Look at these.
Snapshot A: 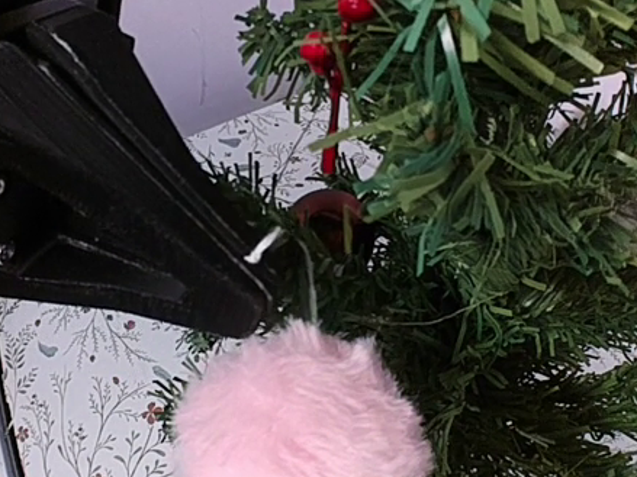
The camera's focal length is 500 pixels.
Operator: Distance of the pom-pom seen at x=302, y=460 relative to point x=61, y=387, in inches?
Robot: 16.8 inches
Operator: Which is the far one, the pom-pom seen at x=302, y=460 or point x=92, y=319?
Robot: Point x=92, y=319
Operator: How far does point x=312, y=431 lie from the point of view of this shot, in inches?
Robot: 2.6 inches
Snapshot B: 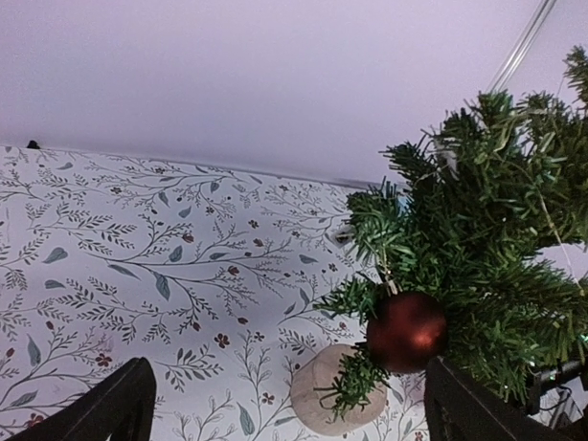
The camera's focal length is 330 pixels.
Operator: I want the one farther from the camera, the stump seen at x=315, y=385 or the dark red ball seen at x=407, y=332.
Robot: The stump
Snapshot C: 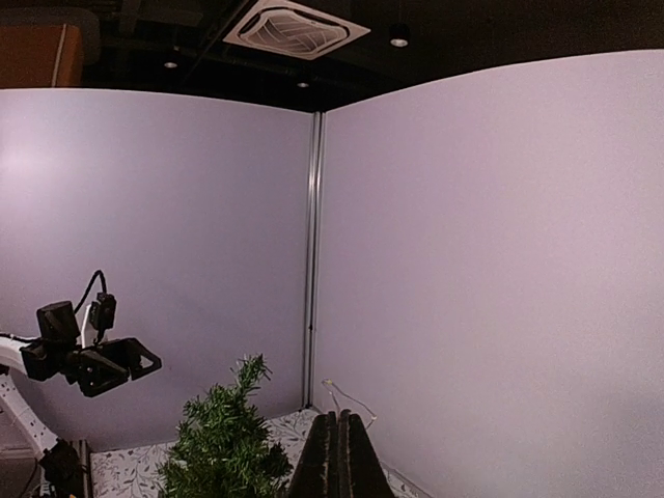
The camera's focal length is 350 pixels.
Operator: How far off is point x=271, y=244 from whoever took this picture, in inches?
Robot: 39.4 inches
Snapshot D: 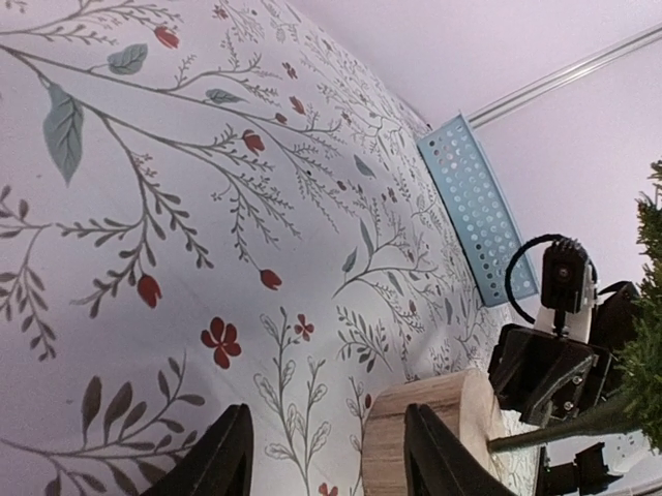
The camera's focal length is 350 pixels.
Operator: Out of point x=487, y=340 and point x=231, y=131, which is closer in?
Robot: Point x=231, y=131
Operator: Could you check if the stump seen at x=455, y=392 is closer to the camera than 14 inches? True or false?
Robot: True
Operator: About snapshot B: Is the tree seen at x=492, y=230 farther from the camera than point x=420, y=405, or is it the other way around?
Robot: Point x=420, y=405
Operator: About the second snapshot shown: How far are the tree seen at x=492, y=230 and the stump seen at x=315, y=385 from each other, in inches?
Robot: 8.5 inches
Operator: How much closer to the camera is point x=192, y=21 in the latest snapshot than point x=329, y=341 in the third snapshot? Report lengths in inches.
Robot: 33.9 inches
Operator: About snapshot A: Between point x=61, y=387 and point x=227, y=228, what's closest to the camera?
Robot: Point x=227, y=228
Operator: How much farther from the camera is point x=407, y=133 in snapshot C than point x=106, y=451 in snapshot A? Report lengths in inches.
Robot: 15.2 inches
